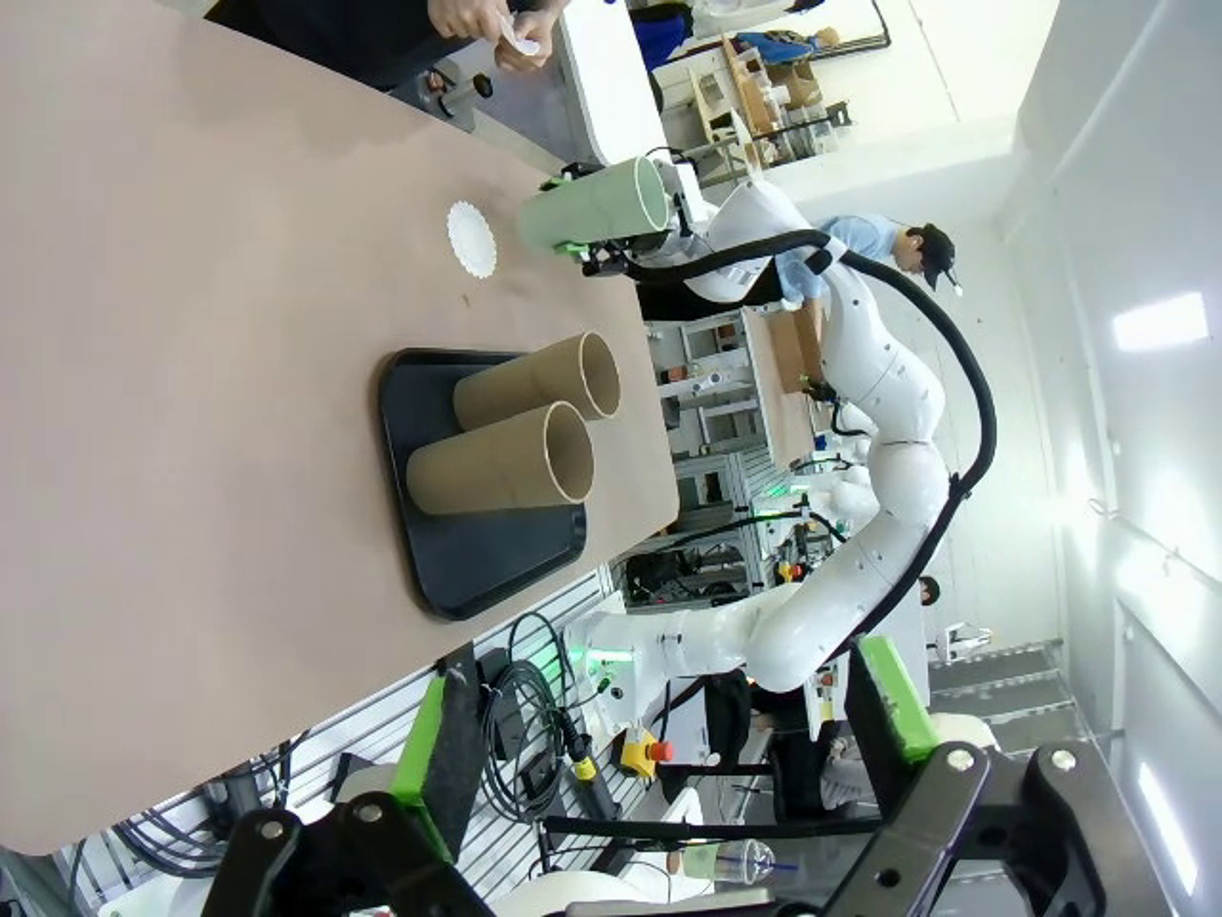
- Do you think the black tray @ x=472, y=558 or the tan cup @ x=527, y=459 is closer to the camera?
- The tan cup.
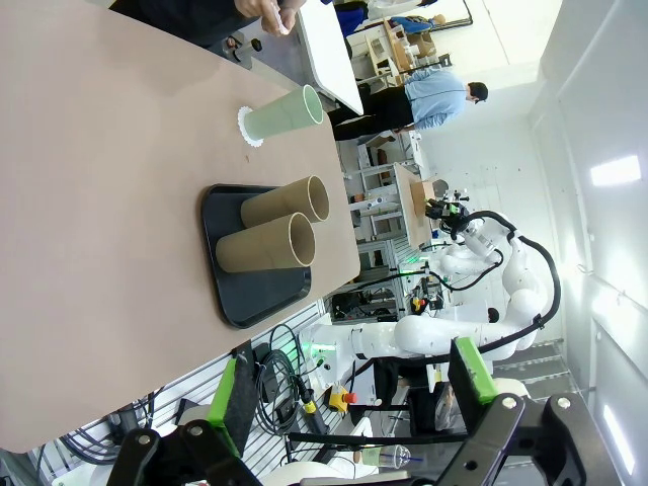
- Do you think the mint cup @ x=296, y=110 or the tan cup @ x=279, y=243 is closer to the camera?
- The tan cup.
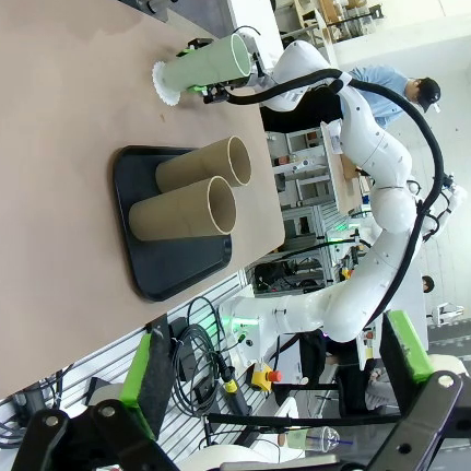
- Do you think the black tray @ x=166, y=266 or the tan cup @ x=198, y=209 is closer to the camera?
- The tan cup.
